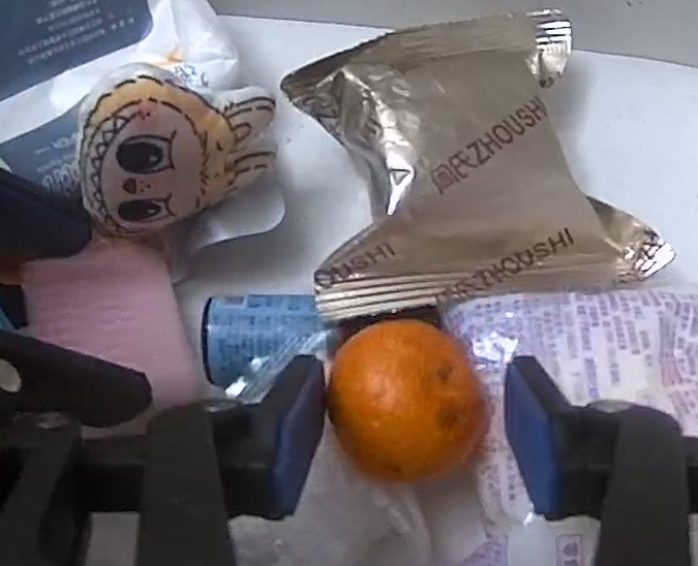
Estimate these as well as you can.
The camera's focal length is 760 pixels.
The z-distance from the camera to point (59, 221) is 0.191 metres.
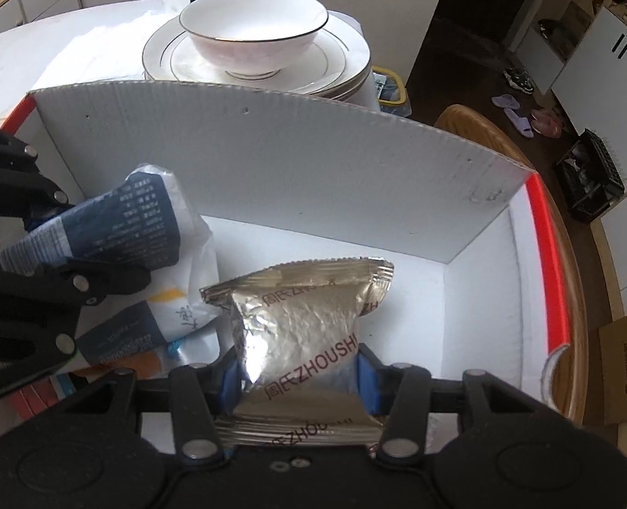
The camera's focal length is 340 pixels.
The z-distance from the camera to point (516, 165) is 0.142 metres.
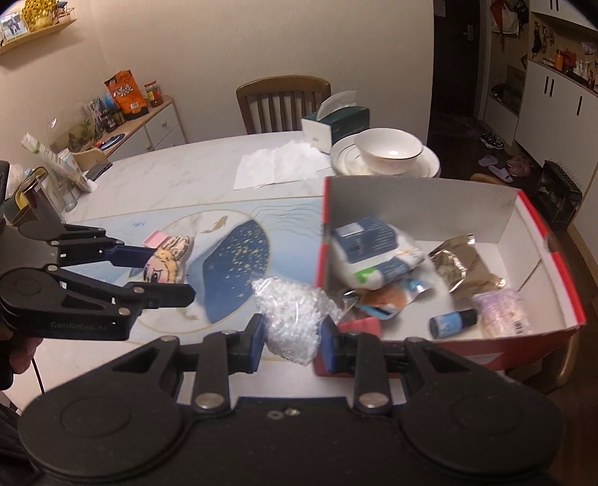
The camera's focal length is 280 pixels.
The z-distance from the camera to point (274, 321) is 0.141 metres.
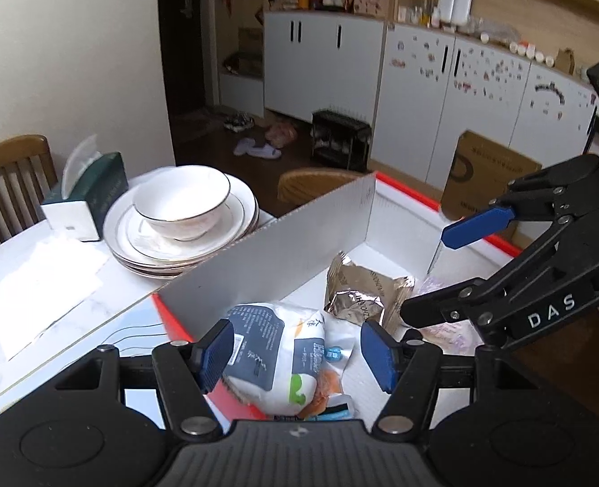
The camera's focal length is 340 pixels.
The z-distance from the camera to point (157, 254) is 0.371 metres.
